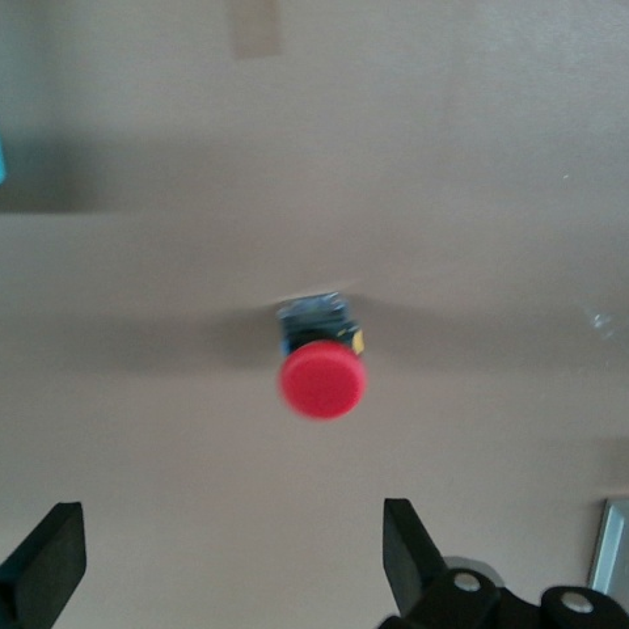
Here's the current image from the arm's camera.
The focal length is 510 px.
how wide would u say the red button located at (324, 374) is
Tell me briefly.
The red button located at (324, 374): about 3.8 cm.
